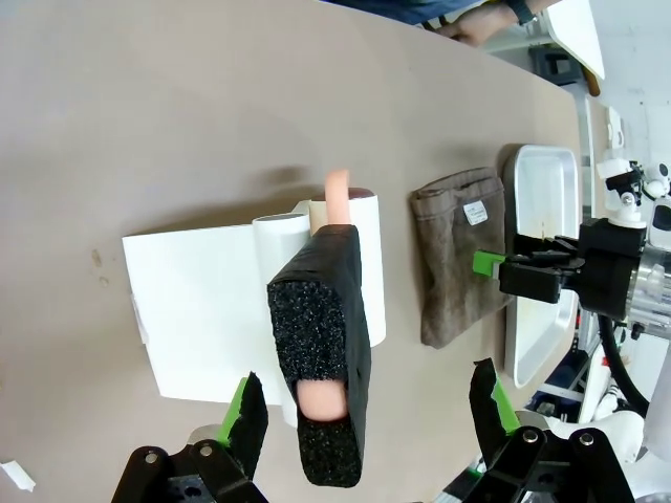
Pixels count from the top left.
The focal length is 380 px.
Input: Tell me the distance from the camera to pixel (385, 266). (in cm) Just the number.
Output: 33.3
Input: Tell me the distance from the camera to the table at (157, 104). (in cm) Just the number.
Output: 19.8
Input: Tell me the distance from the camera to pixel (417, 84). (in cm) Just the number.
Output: 33.9
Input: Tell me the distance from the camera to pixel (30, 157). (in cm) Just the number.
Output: 15.5
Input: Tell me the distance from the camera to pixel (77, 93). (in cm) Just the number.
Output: 16.6
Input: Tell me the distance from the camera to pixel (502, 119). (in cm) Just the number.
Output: 45.2
